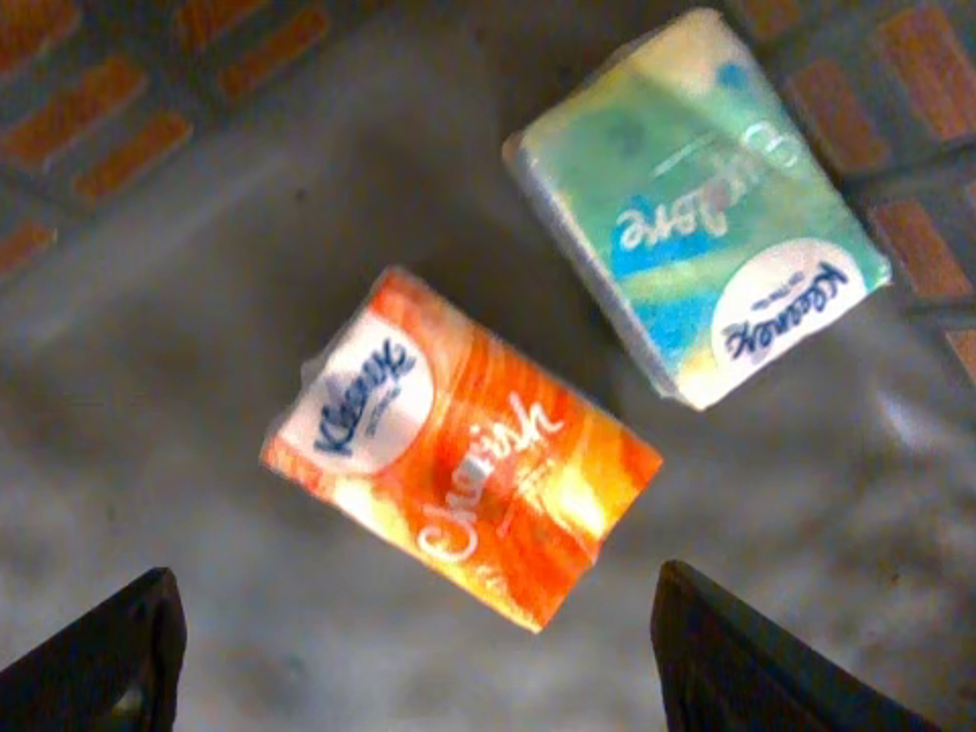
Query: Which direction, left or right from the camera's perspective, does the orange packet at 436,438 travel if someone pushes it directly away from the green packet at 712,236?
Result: left
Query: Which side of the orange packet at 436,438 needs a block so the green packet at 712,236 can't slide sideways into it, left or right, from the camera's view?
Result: right
